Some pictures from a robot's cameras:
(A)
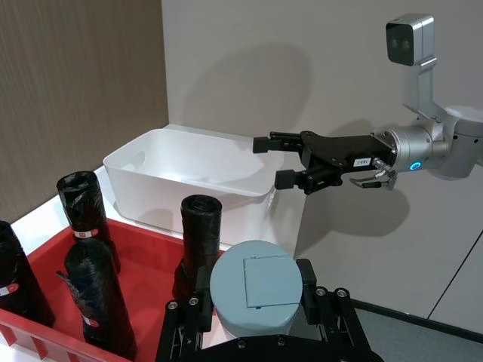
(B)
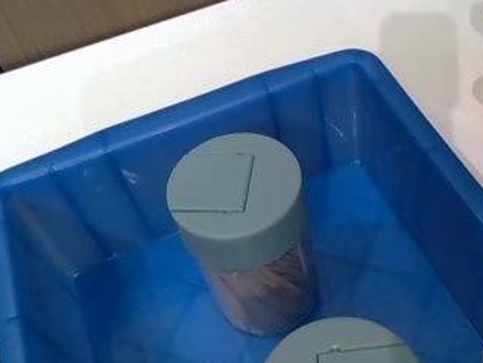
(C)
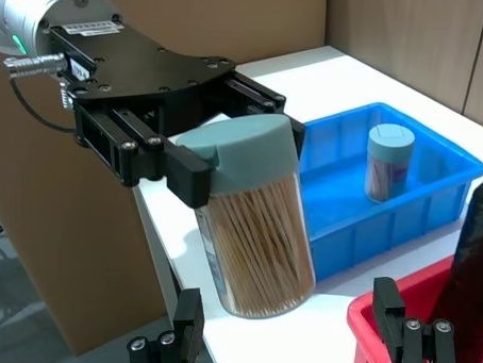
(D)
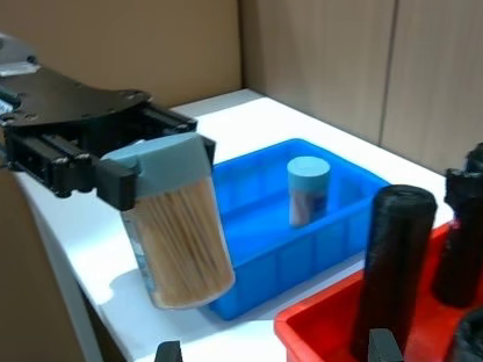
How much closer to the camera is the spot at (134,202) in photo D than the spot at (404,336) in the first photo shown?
37 in.
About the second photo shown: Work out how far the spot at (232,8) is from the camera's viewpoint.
17 in.
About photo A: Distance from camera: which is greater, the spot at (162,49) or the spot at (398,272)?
The spot at (398,272).
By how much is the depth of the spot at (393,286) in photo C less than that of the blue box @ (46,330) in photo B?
3 in.
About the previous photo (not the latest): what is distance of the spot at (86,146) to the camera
7 in.
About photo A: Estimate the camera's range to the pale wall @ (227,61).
34 in.
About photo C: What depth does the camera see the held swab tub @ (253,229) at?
7 in.
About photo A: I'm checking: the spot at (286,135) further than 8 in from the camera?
Yes.
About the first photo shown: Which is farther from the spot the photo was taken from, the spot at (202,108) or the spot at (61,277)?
The spot at (202,108).
